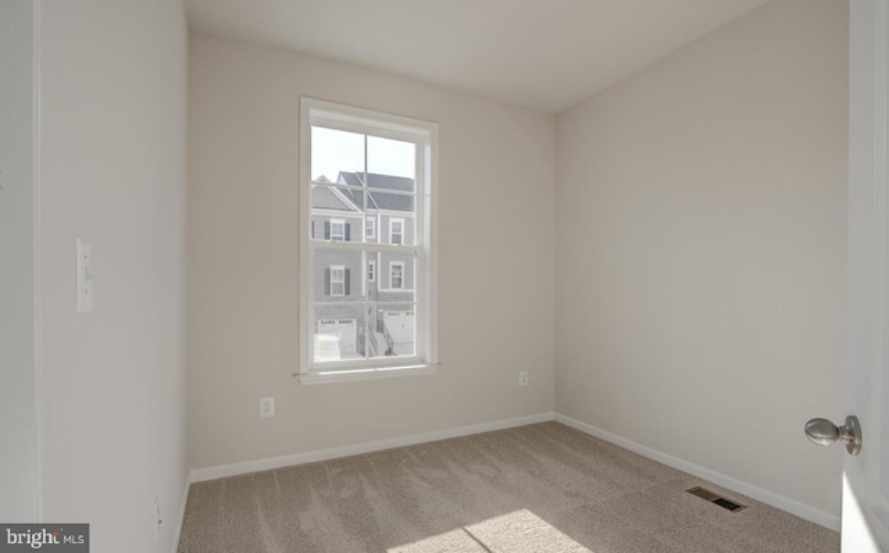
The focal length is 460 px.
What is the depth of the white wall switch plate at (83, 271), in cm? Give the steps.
Edge pixels: (84, 240), (85, 312)
Actual size ≈ 12.3 cm
Size in pixels = √((85 − 84)² + (312 − 240)²) = 72 px
Depth = focal length × actual size ÷ size in pixels = 460 × 12.3 ÷ 72 = 78.6 cm
